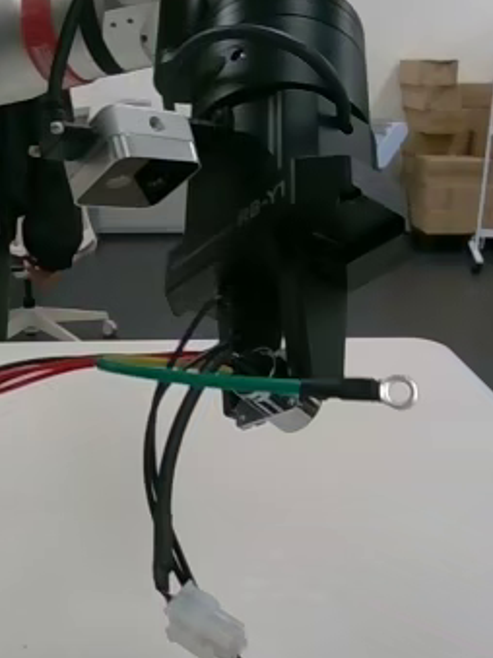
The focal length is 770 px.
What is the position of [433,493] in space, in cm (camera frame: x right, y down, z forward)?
(17.2, 15.2, 70.6)

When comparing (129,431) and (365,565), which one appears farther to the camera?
(129,431)

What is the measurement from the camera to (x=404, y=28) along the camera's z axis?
16.706ft

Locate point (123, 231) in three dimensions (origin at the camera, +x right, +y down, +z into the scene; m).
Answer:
(-0.846, -0.660, 5.220)

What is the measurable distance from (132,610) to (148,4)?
398 millimetres

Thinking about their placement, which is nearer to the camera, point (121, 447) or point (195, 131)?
point (195, 131)

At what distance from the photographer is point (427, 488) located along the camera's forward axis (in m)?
0.718

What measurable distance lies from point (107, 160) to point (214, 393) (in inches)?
25.43

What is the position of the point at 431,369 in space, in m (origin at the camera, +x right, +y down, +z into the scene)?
(0.242, 0.054, 1.014)

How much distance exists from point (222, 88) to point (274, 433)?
548 millimetres

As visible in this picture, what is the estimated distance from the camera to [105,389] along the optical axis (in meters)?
0.925

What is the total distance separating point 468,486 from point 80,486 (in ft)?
1.196

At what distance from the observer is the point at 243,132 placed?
307 mm

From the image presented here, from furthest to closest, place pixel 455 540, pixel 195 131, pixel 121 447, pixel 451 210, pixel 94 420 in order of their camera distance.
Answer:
pixel 451 210, pixel 94 420, pixel 121 447, pixel 455 540, pixel 195 131

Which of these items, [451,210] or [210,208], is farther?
[451,210]

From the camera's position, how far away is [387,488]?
0.715 m

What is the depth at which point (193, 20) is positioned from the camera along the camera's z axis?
0.332 meters

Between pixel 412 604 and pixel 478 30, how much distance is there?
5.238m

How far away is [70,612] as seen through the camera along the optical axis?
20.97 inches

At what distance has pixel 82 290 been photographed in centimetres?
403.8

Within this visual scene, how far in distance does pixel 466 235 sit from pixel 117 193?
5.009 m

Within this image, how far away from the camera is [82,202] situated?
0.987ft

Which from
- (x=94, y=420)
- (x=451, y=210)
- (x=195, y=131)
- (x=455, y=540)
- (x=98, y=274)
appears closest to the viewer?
(x=195, y=131)
